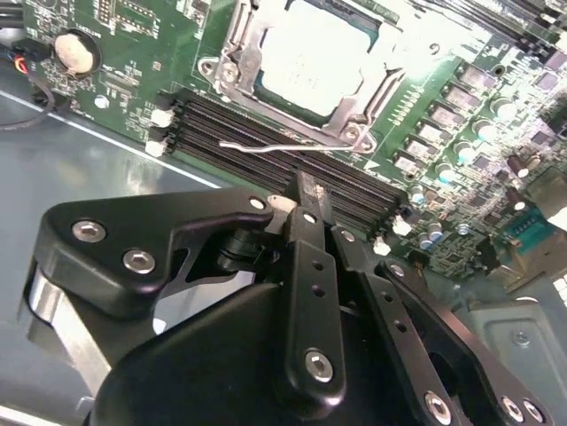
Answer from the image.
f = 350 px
The camera sees the cpu at (310, 58) at a depth of 6.5 inches.
The direct distance between the cpu at (310, 58) and the spot at (254, 255) works out to 4.0 inches.
As for the spot at (488, 75) and the spot at (254, 255), the farther away is the spot at (488, 75).
The distance from the camera to the socket at (232, 40) is 6.5 inches.
